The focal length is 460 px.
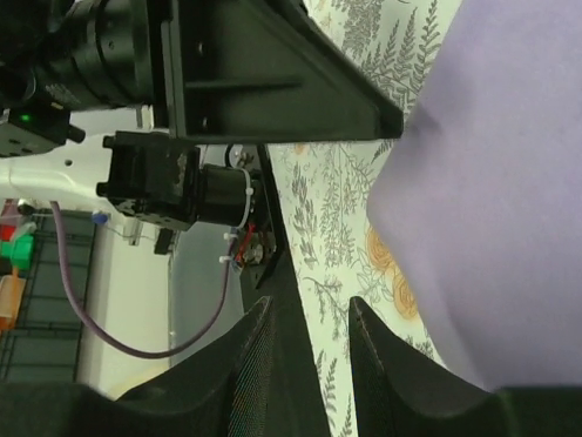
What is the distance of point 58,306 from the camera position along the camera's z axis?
241.1 centimetres

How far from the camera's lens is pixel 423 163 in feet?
0.693

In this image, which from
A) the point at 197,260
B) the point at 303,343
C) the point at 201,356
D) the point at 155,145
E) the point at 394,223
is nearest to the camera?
the point at 201,356

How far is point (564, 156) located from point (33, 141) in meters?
0.283

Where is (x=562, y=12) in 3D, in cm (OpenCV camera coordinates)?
(9.2, -7.0, 15.4)

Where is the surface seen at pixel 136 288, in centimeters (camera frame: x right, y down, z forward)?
(-87.1, 39.7, 263.1)

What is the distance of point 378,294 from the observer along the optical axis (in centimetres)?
27.0

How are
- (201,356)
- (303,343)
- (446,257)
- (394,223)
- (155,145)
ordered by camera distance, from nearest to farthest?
(201,356) → (446,257) → (394,223) → (303,343) → (155,145)

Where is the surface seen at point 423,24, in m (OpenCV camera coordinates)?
(0.077, -0.113, 0.271)

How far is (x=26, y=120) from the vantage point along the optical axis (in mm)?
272

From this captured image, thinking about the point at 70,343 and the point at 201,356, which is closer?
the point at 201,356

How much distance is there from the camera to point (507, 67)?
0.171m

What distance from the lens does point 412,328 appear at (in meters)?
0.237

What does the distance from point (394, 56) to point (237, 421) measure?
0.267 m

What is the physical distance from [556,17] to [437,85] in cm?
5.7

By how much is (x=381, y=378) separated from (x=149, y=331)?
2623 millimetres

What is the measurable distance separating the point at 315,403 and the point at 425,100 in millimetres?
219

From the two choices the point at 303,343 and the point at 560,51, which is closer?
the point at 560,51

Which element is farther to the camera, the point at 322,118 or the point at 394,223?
the point at 394,223

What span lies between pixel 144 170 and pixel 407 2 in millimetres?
262

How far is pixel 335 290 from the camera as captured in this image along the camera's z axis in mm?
320

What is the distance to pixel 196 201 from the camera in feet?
1.521

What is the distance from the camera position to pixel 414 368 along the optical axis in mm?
84
